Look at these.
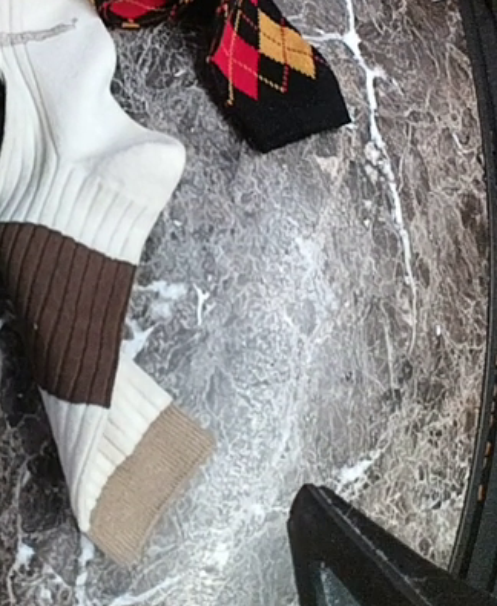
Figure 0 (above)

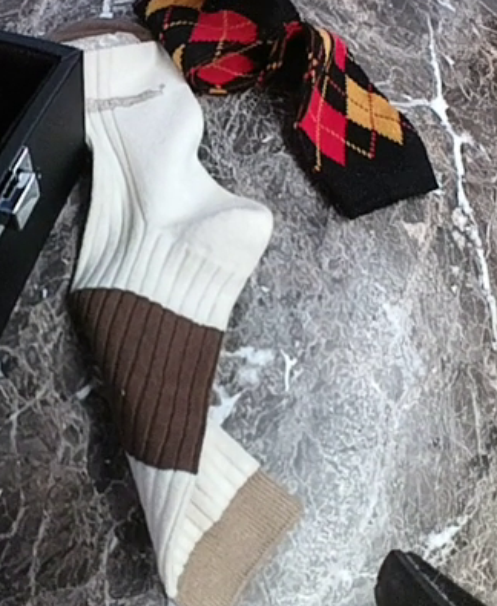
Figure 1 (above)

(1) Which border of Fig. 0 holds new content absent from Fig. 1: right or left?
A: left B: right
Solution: B
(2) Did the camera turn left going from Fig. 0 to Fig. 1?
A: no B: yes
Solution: B
